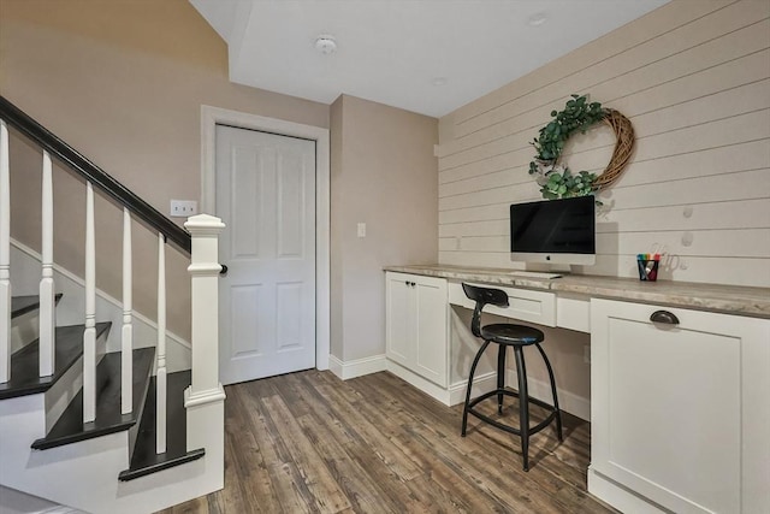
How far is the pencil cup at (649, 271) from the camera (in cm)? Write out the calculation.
Edge pixels: (648, 259), (648, 281)
Actual size ~ 11.5 cm
Size in pixels = 281 - 259 = 22 px
Focal length ~ 330 px
Distance from the camera = focal length * actual size / size in pixels = 330 * 11.5 / 22 = 172.5 cm
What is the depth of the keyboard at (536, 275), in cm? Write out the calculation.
Edge pixels: (509, 273), (562, 276)
Actual size ~ 29.2 cm
Size in pixels = sqrt((562 - 509)**2 + (276 - 273)**2) = 53 px
Distance from the camera = focal length * actual size / size in pixels = 330 * 29.2 / 53 = 181.8 cm
